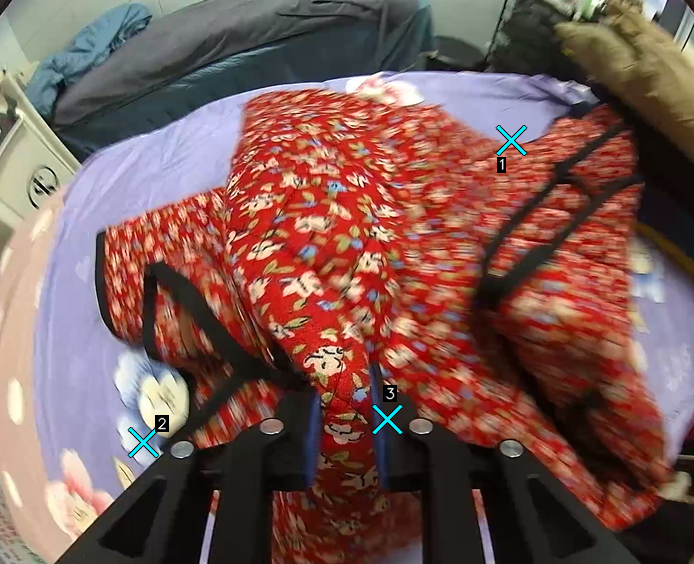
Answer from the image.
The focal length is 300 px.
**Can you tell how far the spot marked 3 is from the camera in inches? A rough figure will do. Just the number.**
3

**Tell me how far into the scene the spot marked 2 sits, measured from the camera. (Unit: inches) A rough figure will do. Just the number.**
8

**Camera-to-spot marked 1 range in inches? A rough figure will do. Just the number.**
15

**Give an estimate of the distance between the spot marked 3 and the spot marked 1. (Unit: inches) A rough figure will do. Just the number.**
18

